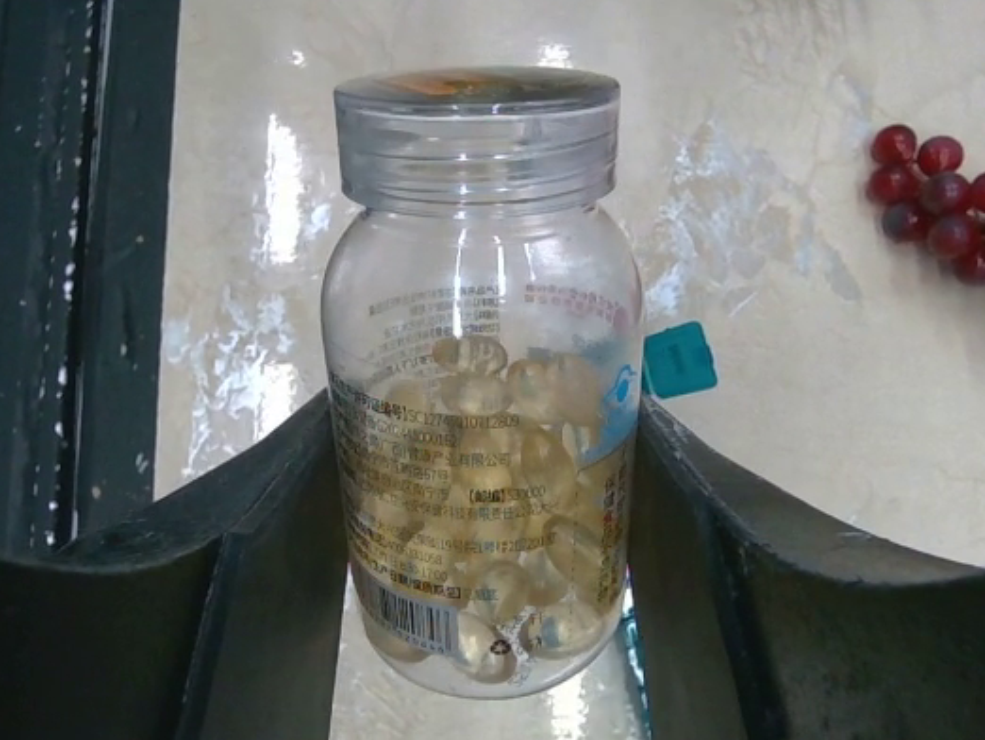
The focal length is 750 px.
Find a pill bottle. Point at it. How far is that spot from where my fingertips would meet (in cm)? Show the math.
Where the fingertips would meet: pixel (491, 405), depth: about 14.9 cm
Pill bottle: pixel (480, 285), depth: about 9.7 cm
Ahead = object depth - fingertip depth = 9.7 - 14.9 = -5.2 cm
Right of the fingertips: about -0.1 cm
Down from the fingertips: about -2.2 cm
Distance = sqrt(ahead^2 + right^2 + down^2) = sqrt((-5.2)^2 + (-0.1)^2 + (-2.2)^2) = 5.6 cm
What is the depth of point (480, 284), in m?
0.097
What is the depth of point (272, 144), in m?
0.362
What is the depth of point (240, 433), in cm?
34.0
